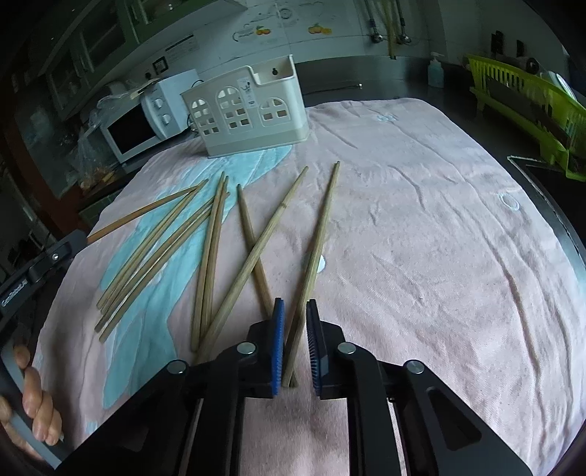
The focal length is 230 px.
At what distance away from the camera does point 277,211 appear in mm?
215

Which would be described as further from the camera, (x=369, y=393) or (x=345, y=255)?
(x=345, y=255)

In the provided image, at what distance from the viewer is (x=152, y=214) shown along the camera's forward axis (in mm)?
297

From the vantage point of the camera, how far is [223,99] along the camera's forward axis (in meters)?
0.283

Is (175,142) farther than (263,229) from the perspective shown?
Yes

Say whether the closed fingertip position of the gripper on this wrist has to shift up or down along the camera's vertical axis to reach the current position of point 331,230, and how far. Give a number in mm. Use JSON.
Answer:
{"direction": "up", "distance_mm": 52}

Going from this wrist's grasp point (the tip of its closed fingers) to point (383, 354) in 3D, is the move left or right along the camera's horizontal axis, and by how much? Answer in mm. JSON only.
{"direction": "right", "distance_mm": 53}

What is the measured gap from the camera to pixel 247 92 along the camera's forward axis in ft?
0.884

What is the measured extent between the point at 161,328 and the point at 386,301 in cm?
18.2

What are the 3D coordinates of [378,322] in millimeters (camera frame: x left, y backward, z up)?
(-54, -129, -46)

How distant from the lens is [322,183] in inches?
9.32

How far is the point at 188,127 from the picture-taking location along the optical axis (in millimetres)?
726

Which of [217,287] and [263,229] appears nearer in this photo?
[217,287]

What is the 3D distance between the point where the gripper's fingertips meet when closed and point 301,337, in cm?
2.1

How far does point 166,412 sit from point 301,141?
1.176 feet

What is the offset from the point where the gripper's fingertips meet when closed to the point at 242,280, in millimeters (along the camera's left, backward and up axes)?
(39, -37, 13)

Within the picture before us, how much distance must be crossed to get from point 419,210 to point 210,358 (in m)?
0.210

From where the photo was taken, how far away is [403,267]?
0.493 ft

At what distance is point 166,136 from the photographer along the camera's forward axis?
708mm

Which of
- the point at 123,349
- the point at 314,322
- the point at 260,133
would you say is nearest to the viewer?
the point at 314,322

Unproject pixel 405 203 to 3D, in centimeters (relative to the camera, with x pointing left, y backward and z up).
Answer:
(-10.5, -18.8, 4.2)

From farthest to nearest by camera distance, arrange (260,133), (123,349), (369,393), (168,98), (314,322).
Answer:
(168,98)
(260,133)
(123,349)
(314,322)
(369,393)

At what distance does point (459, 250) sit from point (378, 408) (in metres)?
0.152

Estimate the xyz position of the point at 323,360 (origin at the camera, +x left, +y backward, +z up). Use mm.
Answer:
(-11, -74, -40)

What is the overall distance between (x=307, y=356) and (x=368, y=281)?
6.6 centimetres

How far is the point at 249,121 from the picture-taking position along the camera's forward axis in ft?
1.014

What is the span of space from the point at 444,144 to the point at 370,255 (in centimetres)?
23.9
